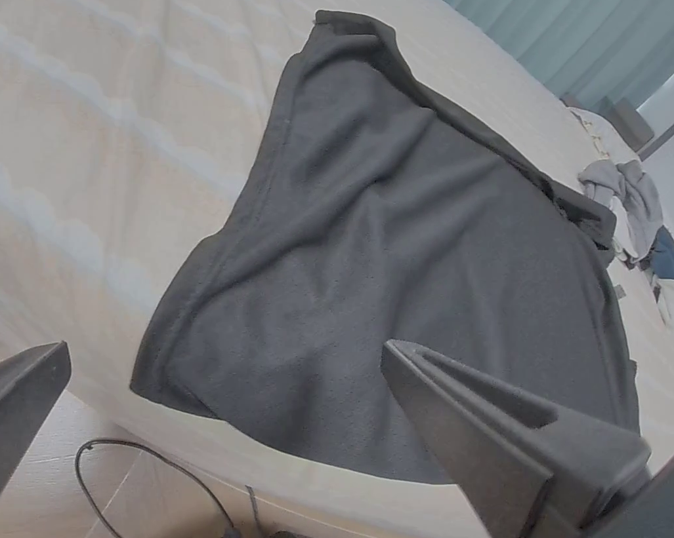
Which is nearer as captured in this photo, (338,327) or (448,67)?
(338,327)

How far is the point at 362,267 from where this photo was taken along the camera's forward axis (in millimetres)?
194

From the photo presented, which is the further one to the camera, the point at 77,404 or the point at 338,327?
the point at 77,404

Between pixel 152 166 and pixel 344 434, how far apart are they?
0.535 ft

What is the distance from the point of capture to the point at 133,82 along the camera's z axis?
0.505 ft

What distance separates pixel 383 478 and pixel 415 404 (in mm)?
124

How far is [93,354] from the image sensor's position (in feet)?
0.464

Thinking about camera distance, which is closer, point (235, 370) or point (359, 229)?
point (235, 370)

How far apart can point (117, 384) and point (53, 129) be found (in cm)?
14.0

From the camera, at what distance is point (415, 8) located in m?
0.645

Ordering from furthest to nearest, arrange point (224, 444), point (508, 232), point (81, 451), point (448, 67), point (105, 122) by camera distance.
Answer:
point (448, 67), point (81, 451), point (508, 232), point (224, 444), point (105, 122)

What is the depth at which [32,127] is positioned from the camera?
11.1 centimetres

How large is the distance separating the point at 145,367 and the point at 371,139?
209mm

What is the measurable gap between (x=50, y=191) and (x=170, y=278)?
0.070m

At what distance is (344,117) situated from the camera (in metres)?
0.243

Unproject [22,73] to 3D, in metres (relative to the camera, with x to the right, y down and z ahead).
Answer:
(-0.169, -0.103, 0.111)

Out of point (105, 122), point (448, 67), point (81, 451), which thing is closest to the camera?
point (105, 122)

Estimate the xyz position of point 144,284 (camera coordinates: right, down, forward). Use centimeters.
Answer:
(-8.1, 1.0, 13.1)

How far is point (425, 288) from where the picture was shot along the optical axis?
0.222 meters

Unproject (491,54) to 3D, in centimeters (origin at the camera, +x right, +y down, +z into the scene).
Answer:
(49.7, -58.3, 87.9)

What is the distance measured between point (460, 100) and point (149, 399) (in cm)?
49.1

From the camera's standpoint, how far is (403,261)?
0.711 feet

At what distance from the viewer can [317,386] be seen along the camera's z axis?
6.32 inches
